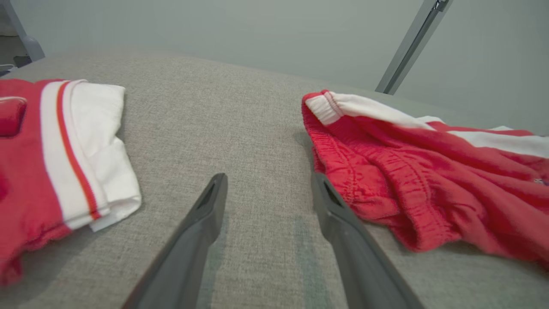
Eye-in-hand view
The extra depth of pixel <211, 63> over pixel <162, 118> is 0.11 m.
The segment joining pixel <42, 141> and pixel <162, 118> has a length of 0.08 m.
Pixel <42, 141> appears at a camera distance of 0.11 m.
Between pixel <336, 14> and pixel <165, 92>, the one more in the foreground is pixel <165, 92>.
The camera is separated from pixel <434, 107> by 0.33 m.
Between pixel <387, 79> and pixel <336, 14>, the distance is 0.23 m.
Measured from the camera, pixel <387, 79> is 0.59 m away.
